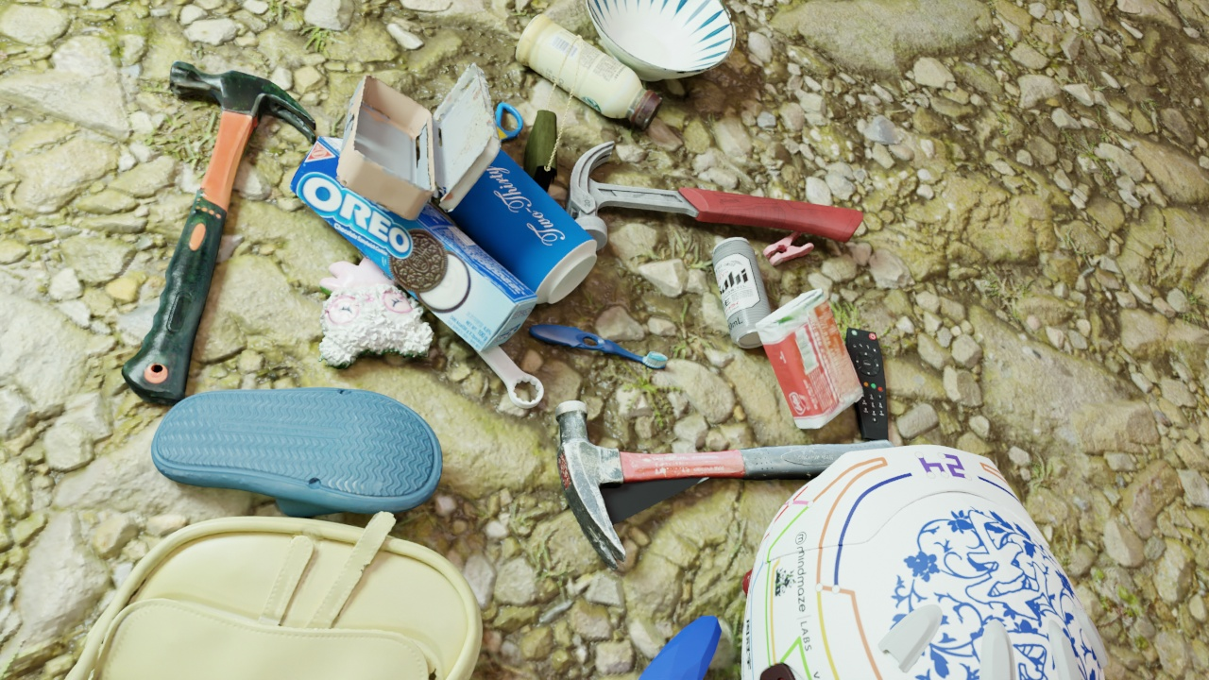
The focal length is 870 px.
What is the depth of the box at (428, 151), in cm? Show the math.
Edge pixels: (342, 142), (500, 142)
Real size: about 13.7 cm
Size in pixels = 500 - 342 = 158 px
Distance from the camera = focal length * real size / size in pixels = 870 * 13.7 / 158 = 75.4 cm
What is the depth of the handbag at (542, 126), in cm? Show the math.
Edge pixels: (575, 35), (545, 191)
Real size: about 14.8 cm
Size in pixels = sqrt((575 - 545)^2 + (191 - 35)^2) = 159 px
Distance from the camera = focal length * real size / size in pixels = 870 * 14.8 / 159 = 81.0 cm
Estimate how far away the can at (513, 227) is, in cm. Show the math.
Edge pixels: (475, 183), (579, 285)
Real size: about 13.4 cm
Size in pixels = sqrt((579 - 475)^2 + (285 - 183)^2) = 146 px
Distance from the camera = focal length * real size / size in pixels = 870 * 13.4 / 146 = 79.8 cm
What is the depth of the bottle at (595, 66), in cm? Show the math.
Edge pixels: (522, 31), (655, 114)
Real size: about 16.9 cm
Size in pixels = sqrt((655 - 522)^2 + (114 - 31)^2) = 157 px
Distance from the camera = focal length * real size / size in pixels = 870 * 16.9 / 157 = 93.6 cm
